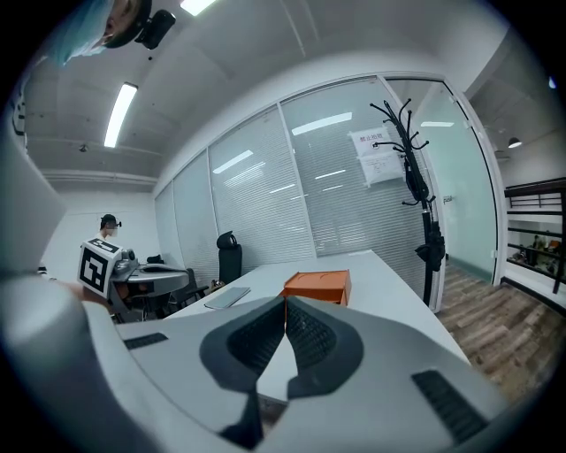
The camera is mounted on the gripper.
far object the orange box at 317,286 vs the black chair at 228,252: The black chair.
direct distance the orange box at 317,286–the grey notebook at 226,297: 19.3 inches.
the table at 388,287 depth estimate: 15.8 inches.
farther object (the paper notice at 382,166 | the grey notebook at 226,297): The paper notice.
